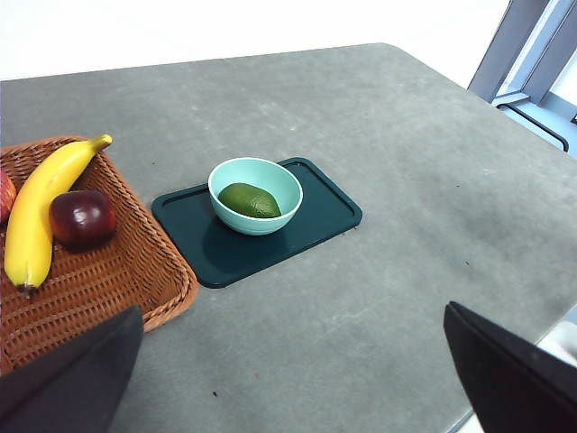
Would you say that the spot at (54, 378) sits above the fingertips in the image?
No.

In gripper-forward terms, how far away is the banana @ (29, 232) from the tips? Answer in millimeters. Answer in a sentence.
Measured along the approach axis, the fingertips are short of the banana @ (29, 232) by 275 millimeters.

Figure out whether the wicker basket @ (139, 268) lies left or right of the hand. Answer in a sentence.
To bring the tool in line with the wicker basket @ (139, 268), nudge it left.

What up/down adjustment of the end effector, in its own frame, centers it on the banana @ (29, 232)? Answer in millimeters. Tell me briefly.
It's 87 millimeters down.

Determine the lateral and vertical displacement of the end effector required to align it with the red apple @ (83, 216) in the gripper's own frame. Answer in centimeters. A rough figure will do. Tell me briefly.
Go 22 centimeters left and 8 centimeters down.

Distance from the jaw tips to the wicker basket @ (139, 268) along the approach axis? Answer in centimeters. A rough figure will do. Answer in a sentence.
Looking down the gripper's axis, the fingertips are behind the wicker basket @ (139, 268) by 29 centimeters.

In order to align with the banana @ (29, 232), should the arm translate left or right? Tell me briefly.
The banana @ (29, 232) lies to the gripper's left.

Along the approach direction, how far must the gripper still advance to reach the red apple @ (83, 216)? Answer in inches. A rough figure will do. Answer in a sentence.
The remaining forward travel before the fingers are even with the red apple @ (83, 216) is 11 inches.

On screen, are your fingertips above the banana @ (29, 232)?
No.

